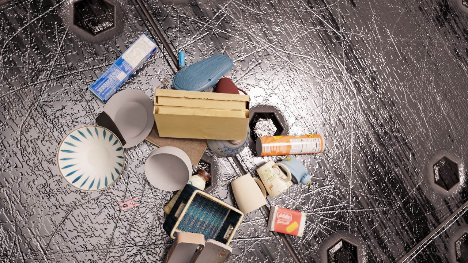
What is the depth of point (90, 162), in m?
0.880
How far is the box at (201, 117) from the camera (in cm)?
91.3
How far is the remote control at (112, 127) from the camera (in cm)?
94.2
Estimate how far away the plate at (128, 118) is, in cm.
95.4
